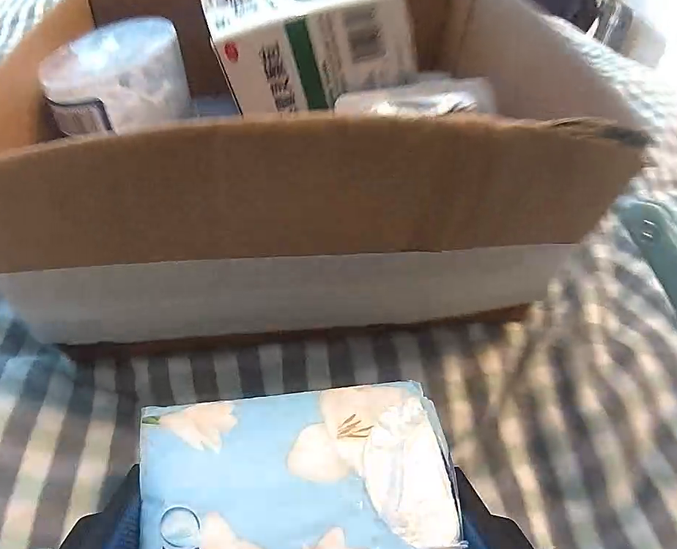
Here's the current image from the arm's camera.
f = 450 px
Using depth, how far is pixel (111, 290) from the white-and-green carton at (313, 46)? approx 11.9 cm
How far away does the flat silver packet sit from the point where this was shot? It's about 18.5 cm away.
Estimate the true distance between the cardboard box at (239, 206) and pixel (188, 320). About 5.6 cm, straight-line.
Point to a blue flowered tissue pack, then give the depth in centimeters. (291, 500), 8.6 cm
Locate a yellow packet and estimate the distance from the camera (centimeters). I don't see any yellow packet in this image.
